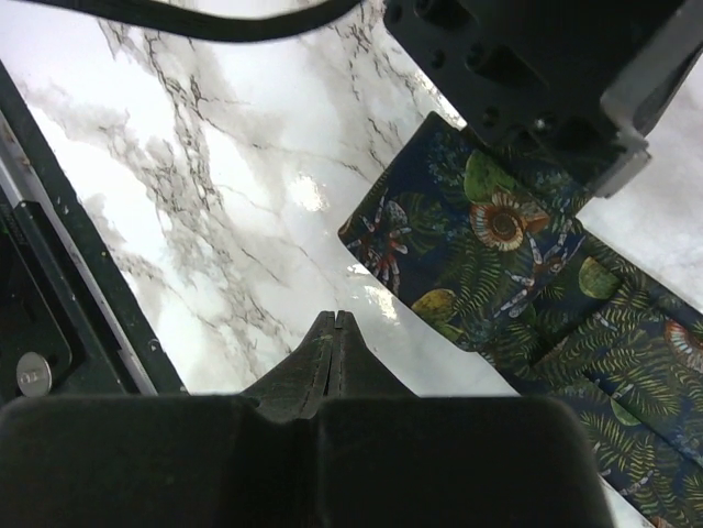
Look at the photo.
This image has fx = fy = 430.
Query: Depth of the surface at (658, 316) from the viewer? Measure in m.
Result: 0.148 m
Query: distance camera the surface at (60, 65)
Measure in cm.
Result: 25.8 cm
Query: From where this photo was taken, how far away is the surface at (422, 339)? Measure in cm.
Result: 18.9 cm
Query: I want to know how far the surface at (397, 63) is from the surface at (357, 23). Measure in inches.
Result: 1.1 in
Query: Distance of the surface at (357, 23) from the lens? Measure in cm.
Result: 19.5 cm
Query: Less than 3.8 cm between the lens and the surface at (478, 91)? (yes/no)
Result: no
